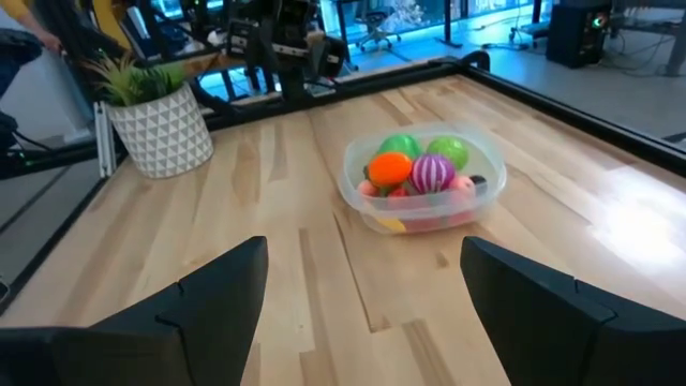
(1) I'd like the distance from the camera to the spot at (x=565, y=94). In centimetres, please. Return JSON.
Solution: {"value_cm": 259.7}
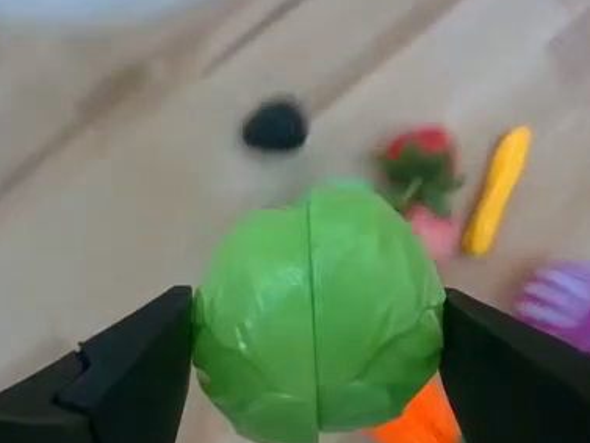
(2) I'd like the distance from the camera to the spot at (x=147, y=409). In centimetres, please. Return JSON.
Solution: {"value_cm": 7.7}
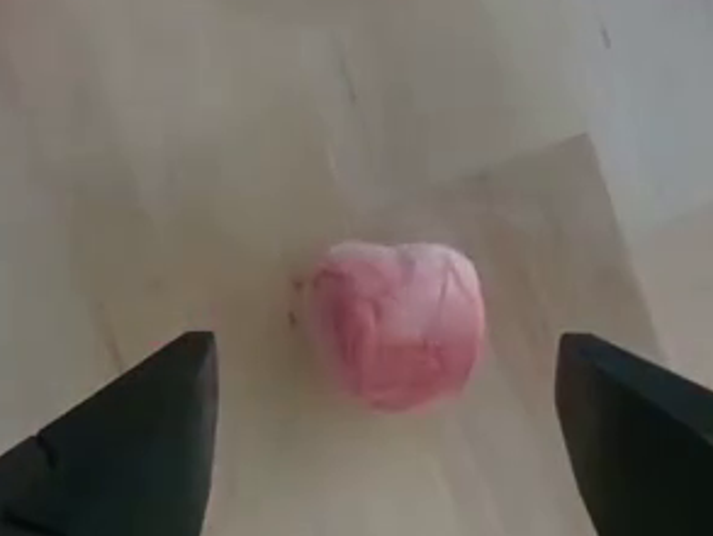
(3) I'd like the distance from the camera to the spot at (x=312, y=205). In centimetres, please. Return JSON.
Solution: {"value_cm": 13.5}
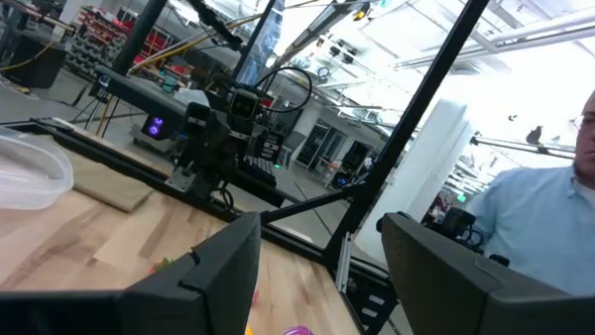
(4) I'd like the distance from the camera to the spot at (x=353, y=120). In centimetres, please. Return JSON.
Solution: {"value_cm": 502.2}
